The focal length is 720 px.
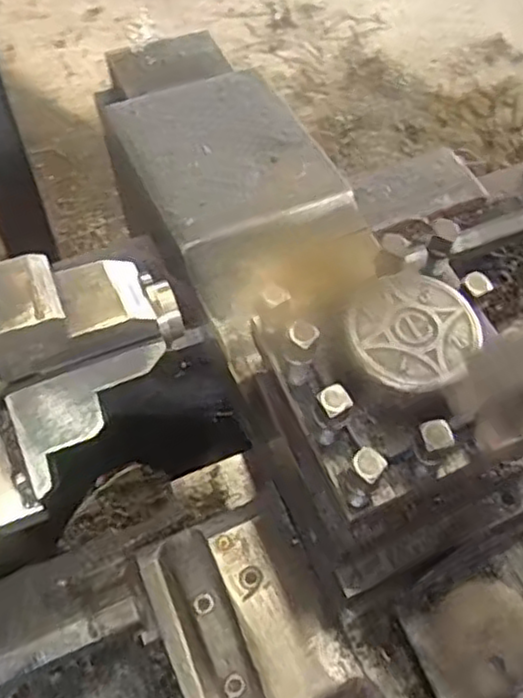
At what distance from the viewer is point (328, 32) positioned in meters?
2.228

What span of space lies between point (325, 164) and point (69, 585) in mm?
444

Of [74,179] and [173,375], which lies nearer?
[173,375]

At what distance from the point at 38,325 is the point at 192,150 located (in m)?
0.336

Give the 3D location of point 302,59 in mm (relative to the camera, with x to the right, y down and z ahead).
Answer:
(135, -942, 2231)

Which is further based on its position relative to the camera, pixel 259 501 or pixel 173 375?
pixel 173 375

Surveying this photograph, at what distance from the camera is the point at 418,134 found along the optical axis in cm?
200.4

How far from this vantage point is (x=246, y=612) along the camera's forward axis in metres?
0.558

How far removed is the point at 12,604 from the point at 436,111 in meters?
1.929

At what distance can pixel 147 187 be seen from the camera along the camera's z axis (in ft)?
2.323

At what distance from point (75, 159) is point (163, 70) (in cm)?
130.0

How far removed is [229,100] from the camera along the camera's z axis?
76.6cm

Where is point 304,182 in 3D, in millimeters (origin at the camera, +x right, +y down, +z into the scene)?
(44, -169, 701)

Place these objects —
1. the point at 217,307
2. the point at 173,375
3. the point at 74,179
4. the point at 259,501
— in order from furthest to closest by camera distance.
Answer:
the point at 74,179, the point at 173,375, the point at 217,307, the point at 259,501

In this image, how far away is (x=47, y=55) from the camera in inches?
85.56

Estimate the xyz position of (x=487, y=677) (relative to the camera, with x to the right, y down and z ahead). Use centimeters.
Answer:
(16.0, 22.8, 51.6)

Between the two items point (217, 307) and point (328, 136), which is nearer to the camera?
point (217, 307)

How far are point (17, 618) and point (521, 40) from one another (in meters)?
2.347

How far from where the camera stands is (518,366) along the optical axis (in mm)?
320

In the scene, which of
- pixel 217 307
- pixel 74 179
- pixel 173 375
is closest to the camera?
pixel 217 307

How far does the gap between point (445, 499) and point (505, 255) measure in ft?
1.518

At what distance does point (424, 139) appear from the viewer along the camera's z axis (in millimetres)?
1990

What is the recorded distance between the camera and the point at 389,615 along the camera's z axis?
54.2 cm
